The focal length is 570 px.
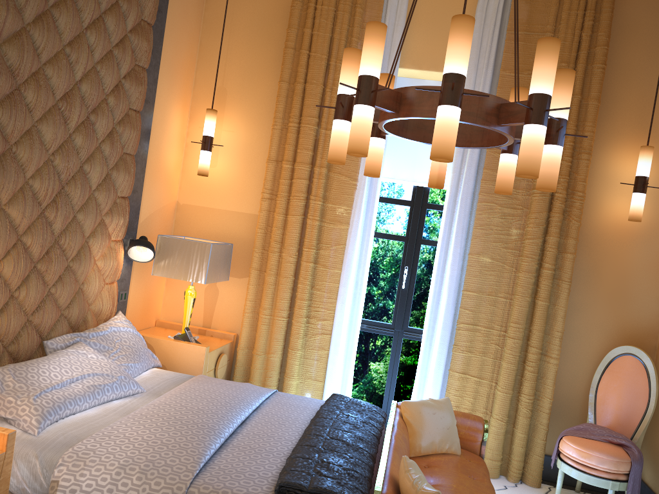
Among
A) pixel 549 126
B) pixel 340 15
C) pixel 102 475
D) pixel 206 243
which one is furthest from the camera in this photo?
pixel 340 15

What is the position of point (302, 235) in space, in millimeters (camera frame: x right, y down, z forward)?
(-217, -189, 4522)

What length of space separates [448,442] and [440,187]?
1535mm

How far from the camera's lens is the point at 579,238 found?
4.32m

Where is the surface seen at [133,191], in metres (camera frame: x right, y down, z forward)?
(-1.37, -0.47, 4.00)

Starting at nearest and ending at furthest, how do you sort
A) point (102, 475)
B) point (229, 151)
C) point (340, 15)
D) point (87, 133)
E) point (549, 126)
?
point (102, 475), point (549, 126), point (87, 133), point (340, 15), point (229, 151)

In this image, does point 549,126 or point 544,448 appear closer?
point 549,126

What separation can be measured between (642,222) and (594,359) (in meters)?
1.08

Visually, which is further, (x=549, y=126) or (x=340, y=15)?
(x=340, y=15)

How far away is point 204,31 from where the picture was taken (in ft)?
15.6

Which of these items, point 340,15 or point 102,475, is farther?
point 340,15

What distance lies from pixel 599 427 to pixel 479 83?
103 inches

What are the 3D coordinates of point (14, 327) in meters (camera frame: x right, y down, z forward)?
(-1.63, 0.35, 2.95)

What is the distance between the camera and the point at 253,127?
4710 mm

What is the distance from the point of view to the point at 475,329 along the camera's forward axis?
14.2 ft

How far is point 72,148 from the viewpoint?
126 inches

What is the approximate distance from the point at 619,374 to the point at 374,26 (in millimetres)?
3169

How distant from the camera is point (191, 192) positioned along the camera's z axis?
189 inches

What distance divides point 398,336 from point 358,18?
256 centimetres

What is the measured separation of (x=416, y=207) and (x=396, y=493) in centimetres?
272

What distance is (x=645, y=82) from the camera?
4225mm

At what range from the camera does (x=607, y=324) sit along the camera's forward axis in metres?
4.29

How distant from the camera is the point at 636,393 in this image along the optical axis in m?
4.00
